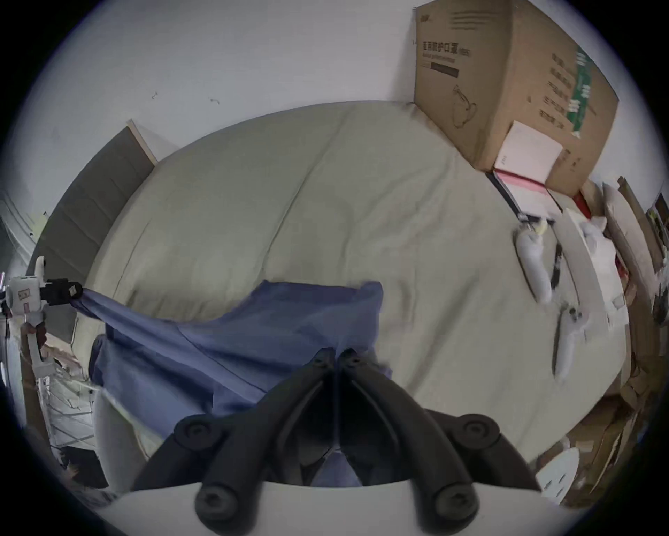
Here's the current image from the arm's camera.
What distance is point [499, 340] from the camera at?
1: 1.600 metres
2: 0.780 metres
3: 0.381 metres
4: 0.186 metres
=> 4: 0.186 metres
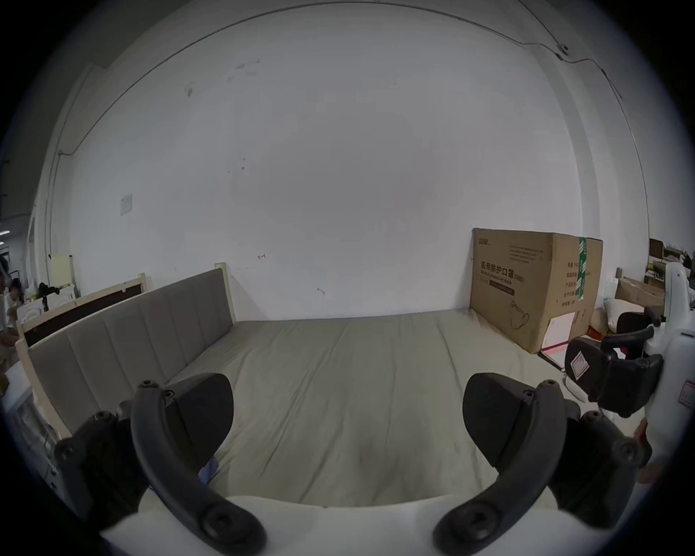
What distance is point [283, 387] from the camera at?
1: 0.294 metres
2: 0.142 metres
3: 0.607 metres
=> 3: 0.607 metres
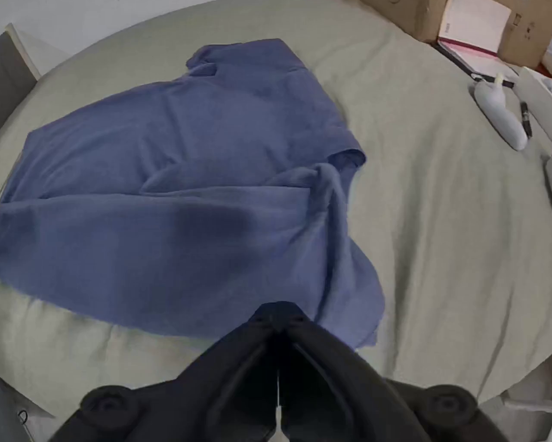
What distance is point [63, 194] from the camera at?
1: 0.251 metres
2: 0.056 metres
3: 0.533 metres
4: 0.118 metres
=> 1: 0.251 metres
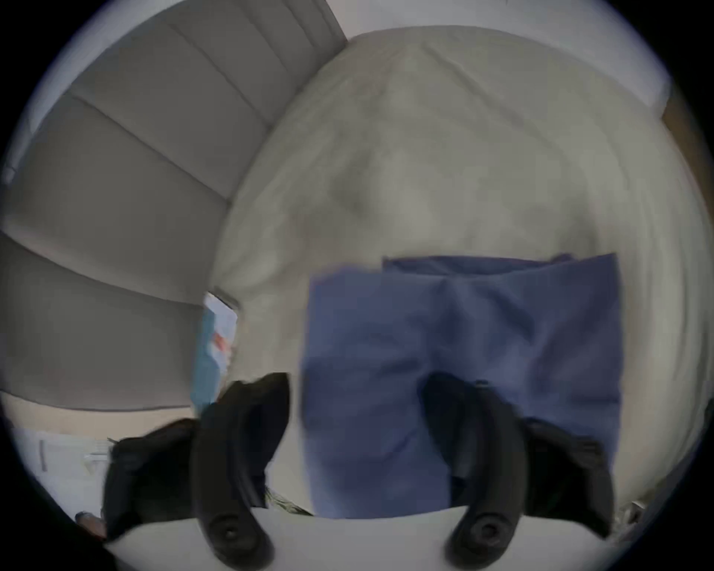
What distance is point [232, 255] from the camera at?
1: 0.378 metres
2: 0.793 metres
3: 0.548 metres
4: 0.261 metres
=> 4: 0.261 metres
